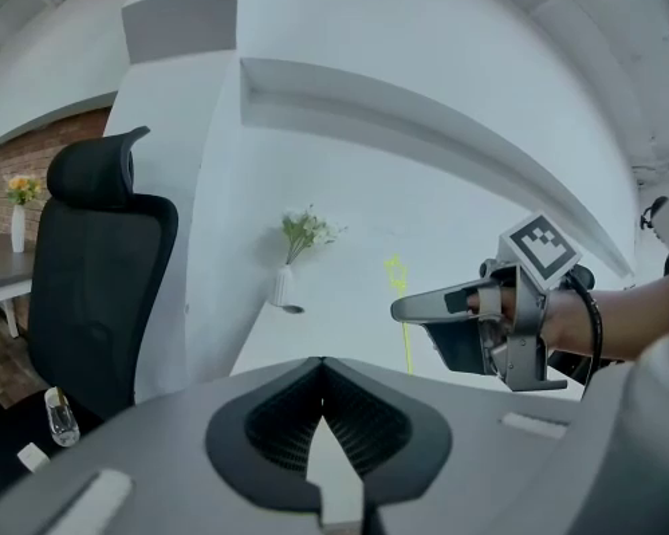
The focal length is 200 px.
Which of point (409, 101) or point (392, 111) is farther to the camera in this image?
point (392, 111)

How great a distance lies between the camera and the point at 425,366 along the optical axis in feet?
1.32

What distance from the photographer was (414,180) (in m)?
0.68

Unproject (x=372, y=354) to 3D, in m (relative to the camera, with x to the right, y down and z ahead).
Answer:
(0.085, 0.194, 0.432)

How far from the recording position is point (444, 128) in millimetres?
627

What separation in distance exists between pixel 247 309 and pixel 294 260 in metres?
0.23

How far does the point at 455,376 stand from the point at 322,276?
466mm

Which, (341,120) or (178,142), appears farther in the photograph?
(341,120)

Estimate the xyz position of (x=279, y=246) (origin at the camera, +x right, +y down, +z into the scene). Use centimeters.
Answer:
(-17.7, -6.9, 63.4)

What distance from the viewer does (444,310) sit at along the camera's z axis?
185 mm

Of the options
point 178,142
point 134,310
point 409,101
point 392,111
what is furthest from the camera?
point 392,111

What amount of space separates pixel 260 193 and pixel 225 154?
162 mm

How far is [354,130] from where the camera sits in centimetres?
61.9

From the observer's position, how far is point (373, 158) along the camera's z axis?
2.116 ft

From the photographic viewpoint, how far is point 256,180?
1.935 feet

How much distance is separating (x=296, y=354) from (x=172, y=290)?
1.162 feet

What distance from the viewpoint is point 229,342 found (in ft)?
2.13

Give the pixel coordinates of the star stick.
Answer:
(409,351)
